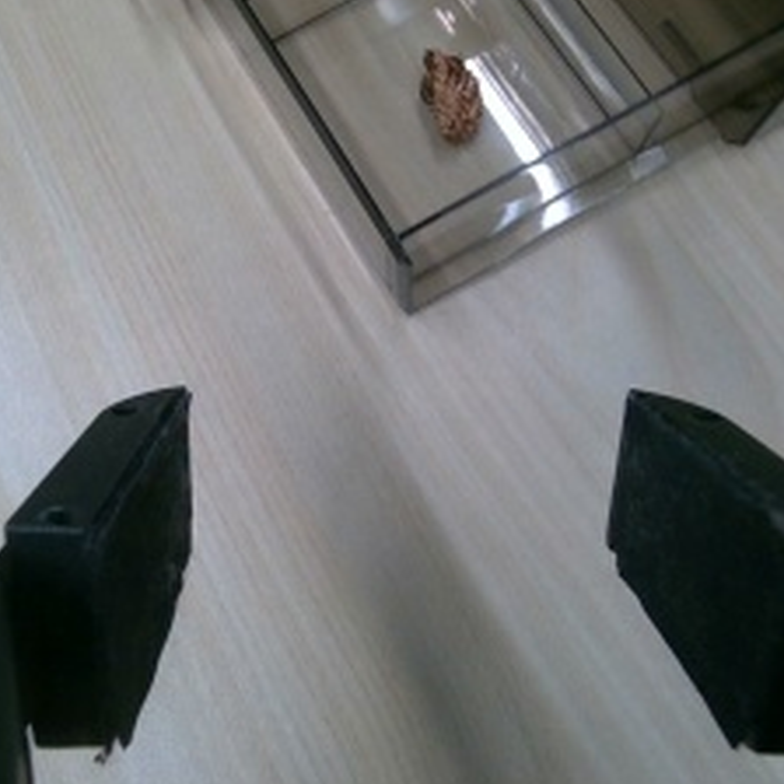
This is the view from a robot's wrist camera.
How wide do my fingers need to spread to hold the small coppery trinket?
1.3 cm.

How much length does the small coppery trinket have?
2.0 cm.

